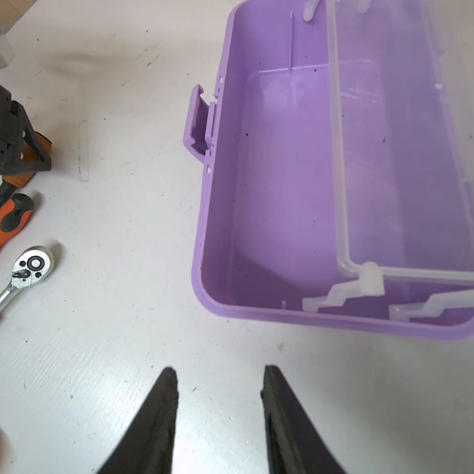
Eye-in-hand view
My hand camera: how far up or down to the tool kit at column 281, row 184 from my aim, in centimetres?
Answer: Up 1.1 cm.
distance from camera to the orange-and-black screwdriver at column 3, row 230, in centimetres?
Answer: Roughly 28.3 cm.
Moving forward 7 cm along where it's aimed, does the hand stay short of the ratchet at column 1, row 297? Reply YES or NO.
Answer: YES.
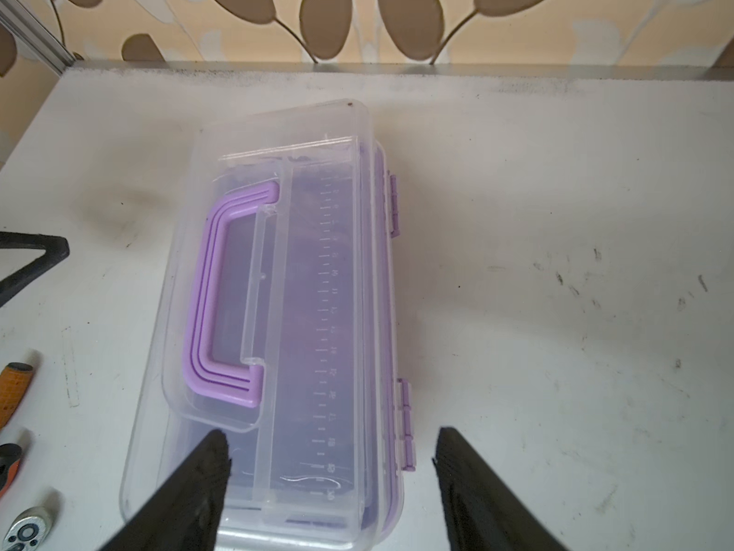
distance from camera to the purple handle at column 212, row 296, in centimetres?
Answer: Roughly 19.5 cm.
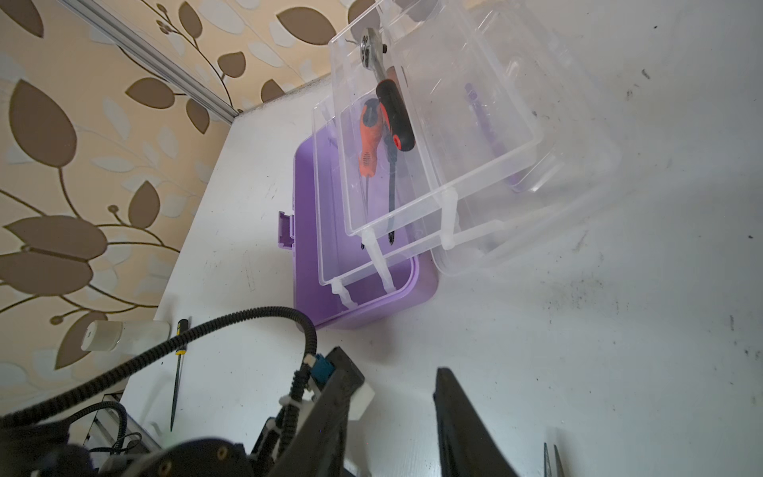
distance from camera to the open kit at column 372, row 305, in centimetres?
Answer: Roughly 25.5 cm.
